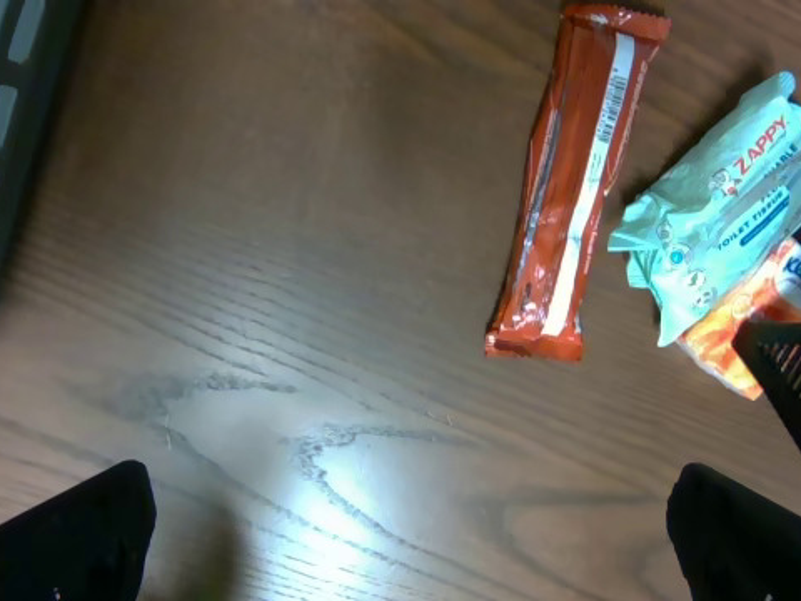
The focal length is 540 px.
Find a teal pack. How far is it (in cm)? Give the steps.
Location: (760, 176)
Endpoints: (680, 161), (766, 254)
Size in pixels = sqrt((766 - 680)**2 + (254 - 161)**2) = 127 px
Real size ~ 6.0 cm
Depth = focal length * real size / size in pixels = 540 * 6.0 / 127 = 25.5 cm
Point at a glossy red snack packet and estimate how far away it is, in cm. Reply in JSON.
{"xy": [611, 35], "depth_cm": 25.4}
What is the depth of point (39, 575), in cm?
7.0
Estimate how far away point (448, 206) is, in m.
0.28
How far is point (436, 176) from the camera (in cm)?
27.6
